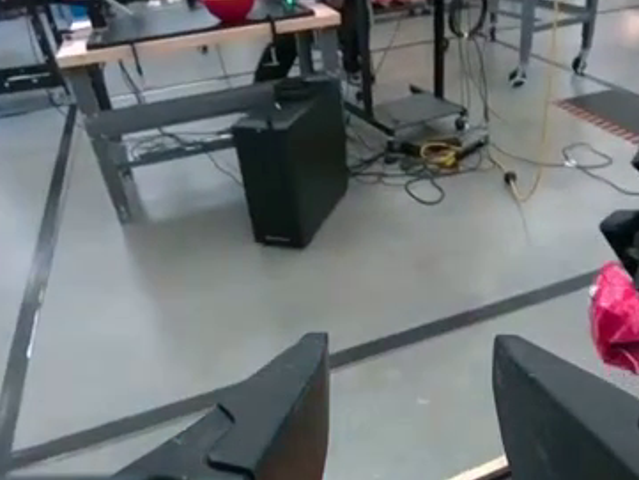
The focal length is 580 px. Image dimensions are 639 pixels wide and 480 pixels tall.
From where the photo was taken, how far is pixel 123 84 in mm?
3310

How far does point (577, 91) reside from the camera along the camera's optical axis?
12.713ft

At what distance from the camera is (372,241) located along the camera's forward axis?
2591mm

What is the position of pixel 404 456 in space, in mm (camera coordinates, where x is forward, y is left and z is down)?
(1588, -242, 611)

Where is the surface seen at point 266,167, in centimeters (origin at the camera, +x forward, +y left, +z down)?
(240.2, 21.3, -29.8)

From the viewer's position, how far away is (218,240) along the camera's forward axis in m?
2.757

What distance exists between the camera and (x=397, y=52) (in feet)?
15.239

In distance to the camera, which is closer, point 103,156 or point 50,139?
point 103,156

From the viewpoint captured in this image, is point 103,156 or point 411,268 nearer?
point 411,268

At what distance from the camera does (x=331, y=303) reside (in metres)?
2.242

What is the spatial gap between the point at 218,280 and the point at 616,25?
4.455 m

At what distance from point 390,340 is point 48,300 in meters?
1.472

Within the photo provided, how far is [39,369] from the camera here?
212.5 centimetres

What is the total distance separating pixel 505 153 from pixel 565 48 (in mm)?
2003

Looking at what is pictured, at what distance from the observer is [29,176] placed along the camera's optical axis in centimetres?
363.8

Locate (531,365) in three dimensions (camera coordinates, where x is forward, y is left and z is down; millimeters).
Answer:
(87, -34, 20)

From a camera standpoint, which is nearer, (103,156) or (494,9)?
(103,156)

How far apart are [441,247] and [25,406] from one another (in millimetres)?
1687

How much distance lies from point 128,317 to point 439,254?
4.280 ft

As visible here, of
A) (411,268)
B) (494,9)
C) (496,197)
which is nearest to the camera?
(411,268)

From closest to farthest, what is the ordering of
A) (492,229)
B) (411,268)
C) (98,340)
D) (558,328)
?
(558,328) → (98,340) → (411,268) → (492,229)

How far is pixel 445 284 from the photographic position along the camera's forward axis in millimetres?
2254

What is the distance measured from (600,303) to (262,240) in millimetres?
2345
